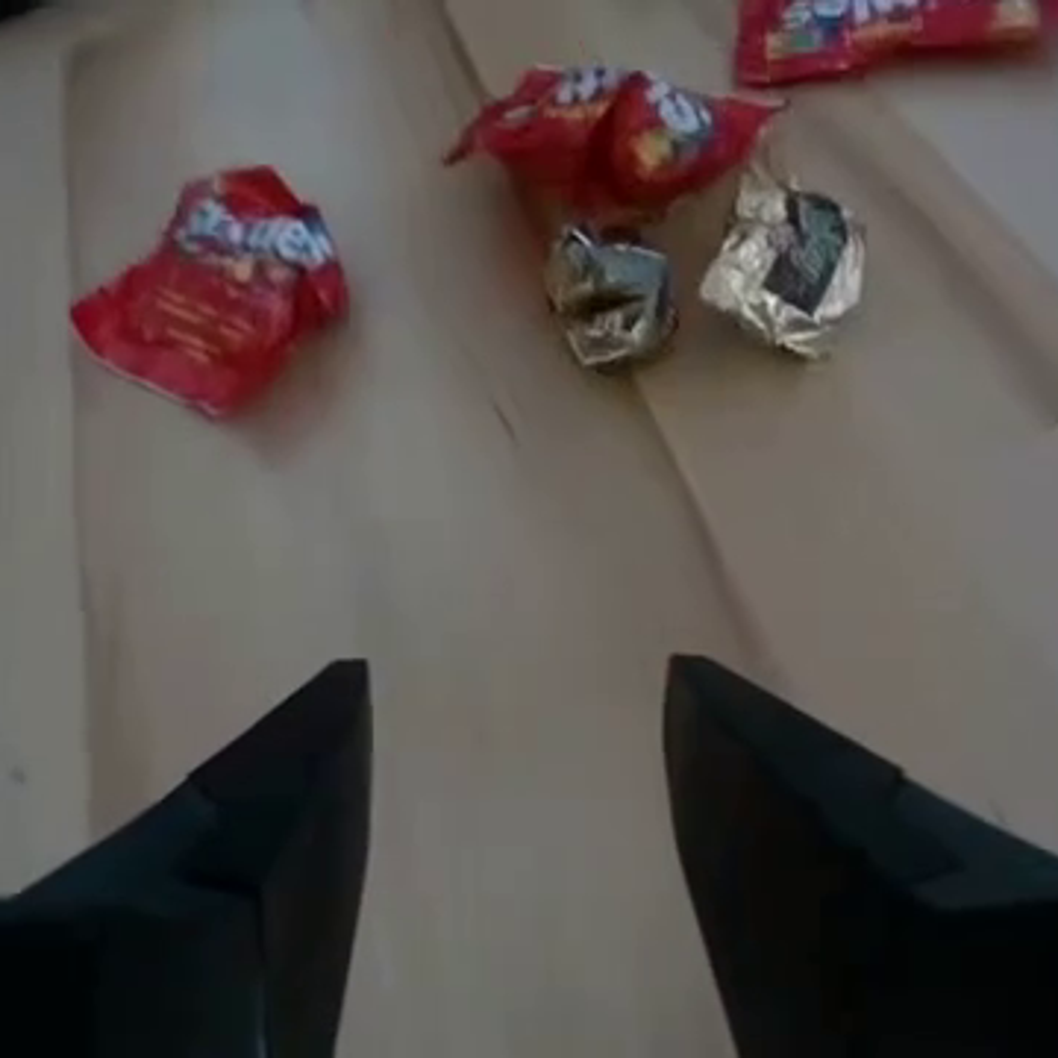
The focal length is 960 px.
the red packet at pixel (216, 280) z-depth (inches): 9.9
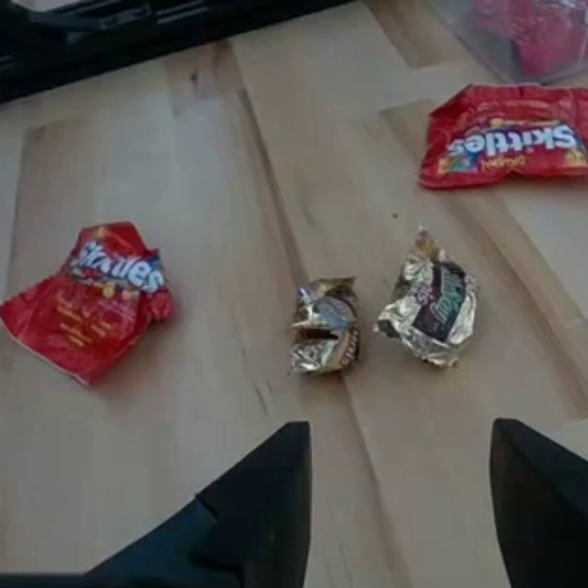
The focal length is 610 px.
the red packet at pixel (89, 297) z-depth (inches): 10.0
